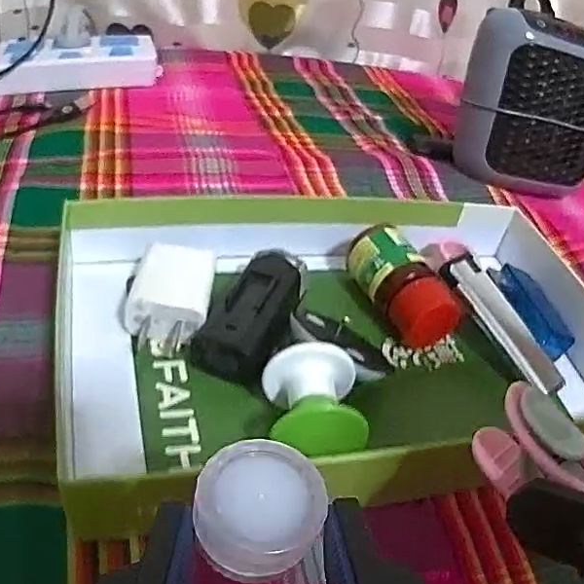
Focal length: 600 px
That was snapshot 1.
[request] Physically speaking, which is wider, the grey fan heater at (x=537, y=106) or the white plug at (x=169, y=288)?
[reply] the grey fan heater
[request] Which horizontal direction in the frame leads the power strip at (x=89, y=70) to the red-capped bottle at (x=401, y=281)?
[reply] right
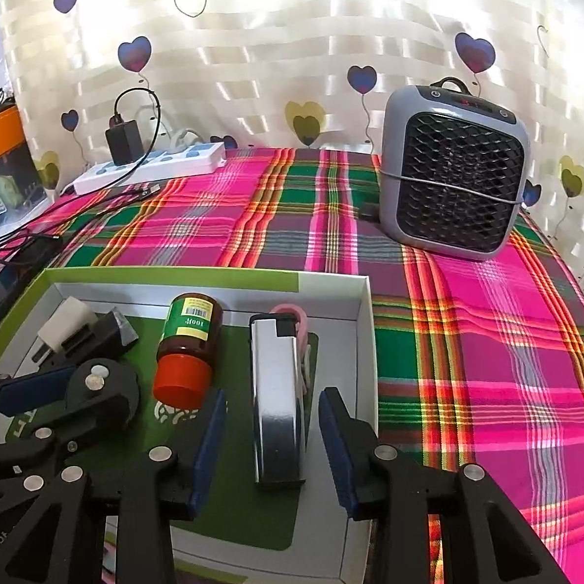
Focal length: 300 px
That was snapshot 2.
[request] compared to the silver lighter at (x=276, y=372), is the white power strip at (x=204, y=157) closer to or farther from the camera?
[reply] farther
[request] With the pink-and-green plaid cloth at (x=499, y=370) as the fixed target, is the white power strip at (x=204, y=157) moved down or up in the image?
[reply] down
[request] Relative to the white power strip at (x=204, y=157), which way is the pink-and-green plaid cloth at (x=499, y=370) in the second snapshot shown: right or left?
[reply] right
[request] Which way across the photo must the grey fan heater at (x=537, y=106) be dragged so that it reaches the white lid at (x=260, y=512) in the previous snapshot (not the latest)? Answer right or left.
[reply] left
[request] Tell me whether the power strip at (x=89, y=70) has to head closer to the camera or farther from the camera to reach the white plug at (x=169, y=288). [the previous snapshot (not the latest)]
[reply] closer
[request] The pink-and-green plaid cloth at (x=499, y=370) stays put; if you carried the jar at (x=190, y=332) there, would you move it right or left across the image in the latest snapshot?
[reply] right
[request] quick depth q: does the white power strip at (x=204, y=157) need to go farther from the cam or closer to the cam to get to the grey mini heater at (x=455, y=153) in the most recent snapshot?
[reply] closer
